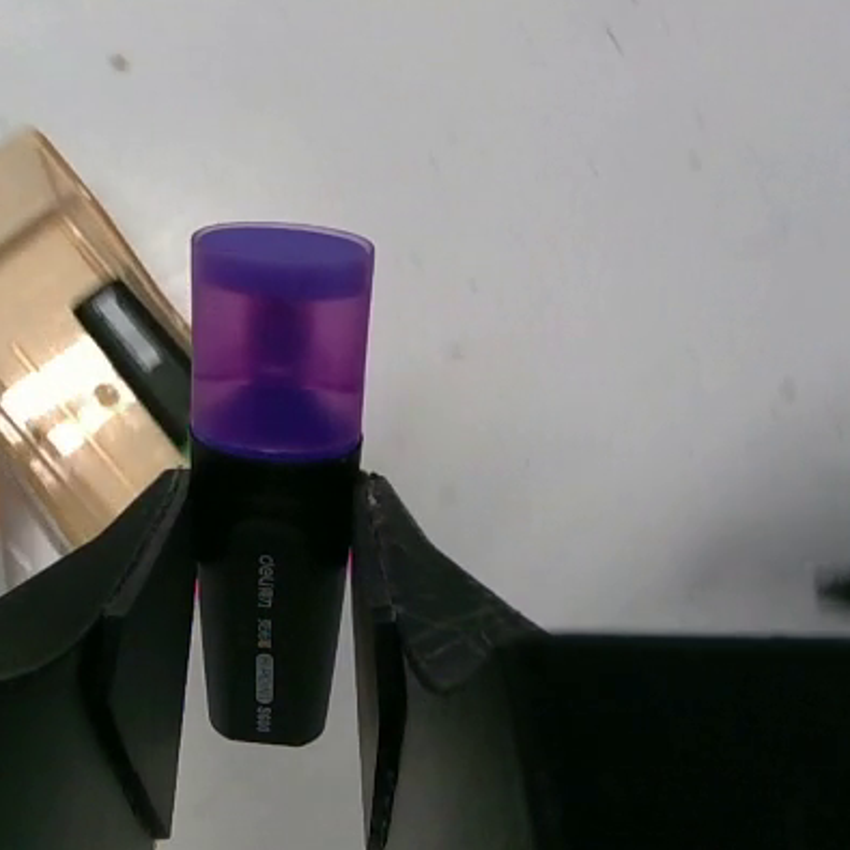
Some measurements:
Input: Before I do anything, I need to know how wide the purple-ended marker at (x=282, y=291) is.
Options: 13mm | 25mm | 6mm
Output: 25mm
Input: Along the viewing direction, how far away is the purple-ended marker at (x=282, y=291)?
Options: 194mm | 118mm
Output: 118mm
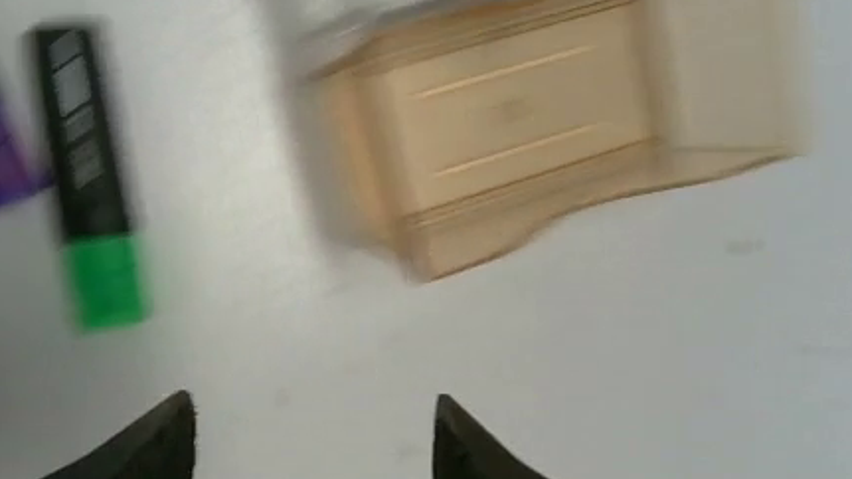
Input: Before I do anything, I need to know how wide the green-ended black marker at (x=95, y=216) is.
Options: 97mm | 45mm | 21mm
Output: 21mm
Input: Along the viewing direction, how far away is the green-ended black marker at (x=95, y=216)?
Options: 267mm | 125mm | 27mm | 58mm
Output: 267mm
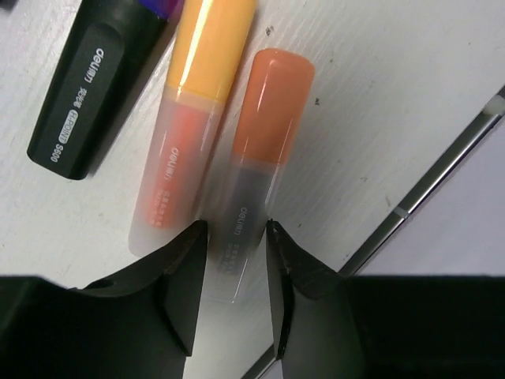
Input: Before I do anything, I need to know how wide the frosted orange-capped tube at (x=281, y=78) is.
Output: 23mm
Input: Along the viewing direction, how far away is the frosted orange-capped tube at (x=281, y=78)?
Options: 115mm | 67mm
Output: 115mm
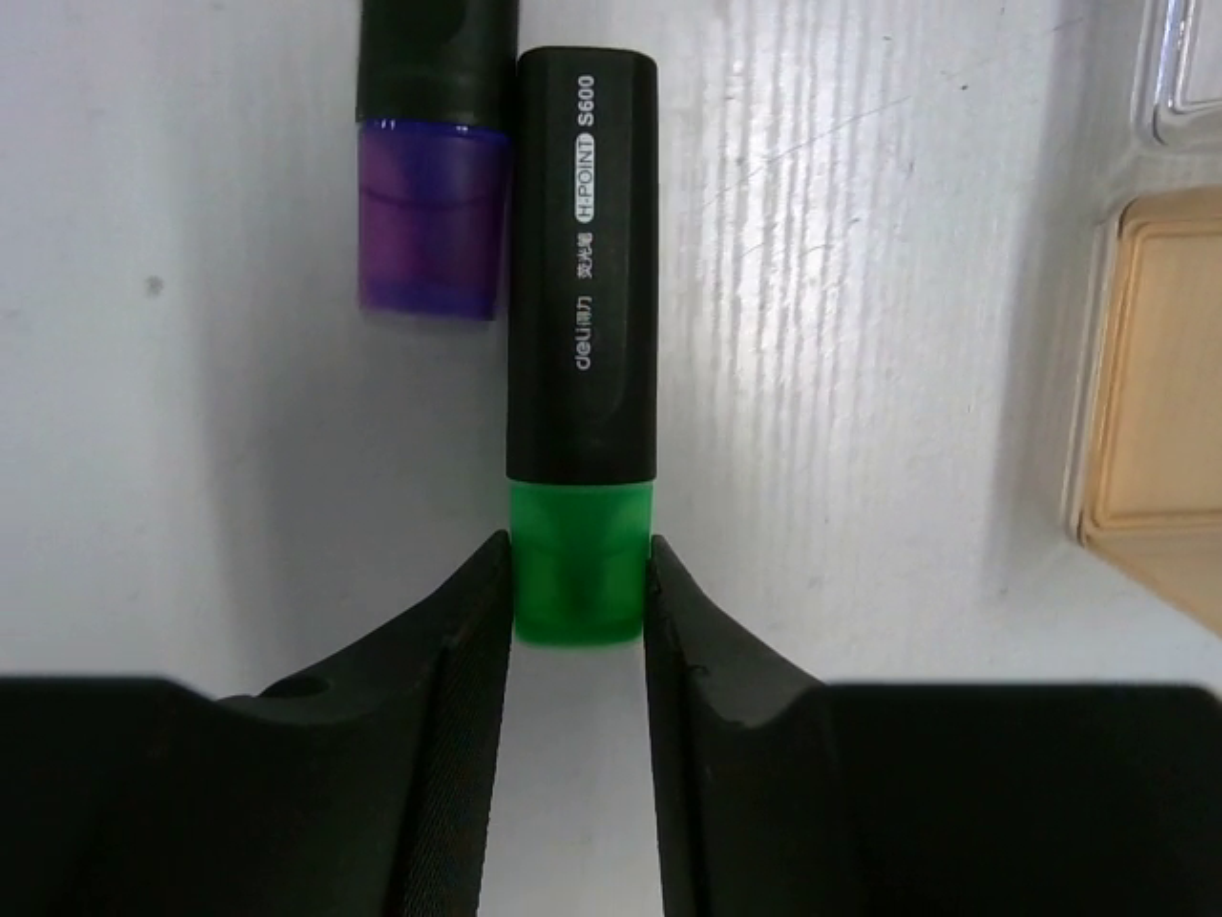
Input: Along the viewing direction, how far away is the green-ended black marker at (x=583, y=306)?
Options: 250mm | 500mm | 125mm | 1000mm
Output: 125mm
